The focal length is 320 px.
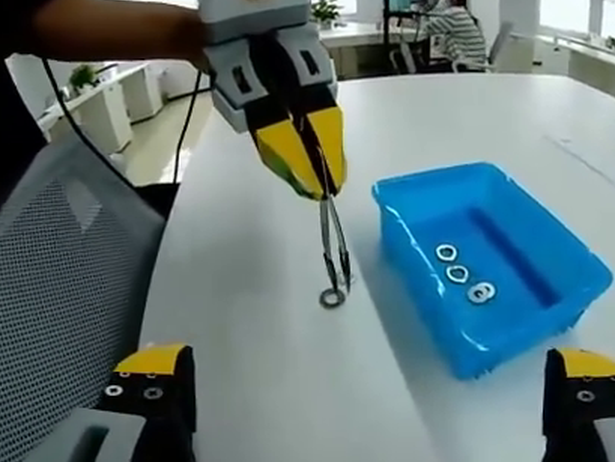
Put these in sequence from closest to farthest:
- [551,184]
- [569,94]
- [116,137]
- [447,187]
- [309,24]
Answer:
[309,24]
[447,187]
[551,184]
[569,94]
[116,137]

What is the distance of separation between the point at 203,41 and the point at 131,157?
3057mm

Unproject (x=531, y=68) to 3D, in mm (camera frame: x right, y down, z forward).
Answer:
(2809, -2123, 2959)

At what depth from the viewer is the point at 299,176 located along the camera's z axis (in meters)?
0.161

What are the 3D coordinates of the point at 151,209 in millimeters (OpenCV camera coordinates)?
(-188, -22, 346)

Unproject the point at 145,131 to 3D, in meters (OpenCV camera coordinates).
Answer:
(-1.952, -1.089, 3.256)

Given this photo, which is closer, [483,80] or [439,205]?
[439,205]

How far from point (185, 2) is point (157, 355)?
14.625 ft

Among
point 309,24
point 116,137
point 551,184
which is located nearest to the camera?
point 309,24

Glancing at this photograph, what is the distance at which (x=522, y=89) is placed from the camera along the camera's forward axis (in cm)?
62.1

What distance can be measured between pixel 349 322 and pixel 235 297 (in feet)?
0.315

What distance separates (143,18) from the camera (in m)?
0.217

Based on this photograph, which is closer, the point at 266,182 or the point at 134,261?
the point at 134,261

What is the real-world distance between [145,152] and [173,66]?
6.113 ft

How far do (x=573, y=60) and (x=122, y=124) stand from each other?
4.649m

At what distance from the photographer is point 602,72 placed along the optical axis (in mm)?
1782

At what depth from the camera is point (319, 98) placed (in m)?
0.175

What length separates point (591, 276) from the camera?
0.148m

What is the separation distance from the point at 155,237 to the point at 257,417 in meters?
0.244

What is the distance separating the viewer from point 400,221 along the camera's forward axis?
213 millimetres

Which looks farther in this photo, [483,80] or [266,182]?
[483,80]

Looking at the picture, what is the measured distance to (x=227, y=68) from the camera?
0.178 metres

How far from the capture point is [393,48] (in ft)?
6.598
